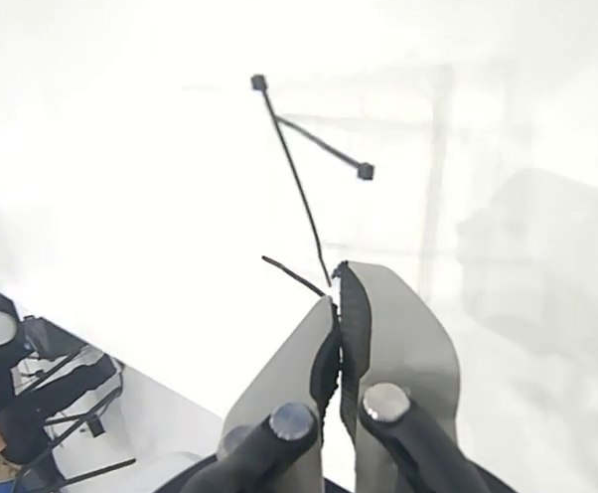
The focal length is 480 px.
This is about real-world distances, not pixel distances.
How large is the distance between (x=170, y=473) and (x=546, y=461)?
1.727 feet

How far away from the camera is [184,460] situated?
23.40 inches

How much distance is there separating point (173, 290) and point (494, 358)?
0.758 ft

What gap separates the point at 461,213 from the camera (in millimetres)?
162

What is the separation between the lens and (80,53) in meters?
0.335

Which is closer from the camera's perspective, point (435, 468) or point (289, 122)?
point (435, 468)

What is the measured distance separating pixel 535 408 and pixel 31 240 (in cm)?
52.0

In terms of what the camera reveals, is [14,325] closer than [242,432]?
No

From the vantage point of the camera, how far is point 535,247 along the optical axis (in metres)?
0.145

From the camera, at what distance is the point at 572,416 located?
0.146m

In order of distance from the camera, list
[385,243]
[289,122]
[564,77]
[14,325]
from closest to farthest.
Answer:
[564,77] < [385,243] < [289,122] < [14,325]

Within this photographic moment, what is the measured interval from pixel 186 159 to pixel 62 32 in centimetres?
14.9

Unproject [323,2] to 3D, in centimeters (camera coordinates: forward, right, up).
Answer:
(18.8, 1.3, 9.4)

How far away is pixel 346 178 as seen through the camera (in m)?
0.198

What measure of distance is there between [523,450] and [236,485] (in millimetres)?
142

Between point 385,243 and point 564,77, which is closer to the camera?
point 564,77

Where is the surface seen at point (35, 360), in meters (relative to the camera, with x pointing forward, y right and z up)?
(2.393, -1.321, -0.599)

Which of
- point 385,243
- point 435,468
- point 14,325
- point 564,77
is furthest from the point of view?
point 14,325

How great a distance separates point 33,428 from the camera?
6.978 feet

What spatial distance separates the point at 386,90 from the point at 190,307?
205mm

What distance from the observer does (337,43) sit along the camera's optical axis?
0.612ft

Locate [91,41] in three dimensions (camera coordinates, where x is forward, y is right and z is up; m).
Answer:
(0.321, -0.127, 0.128)

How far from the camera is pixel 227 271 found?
0.276 metres
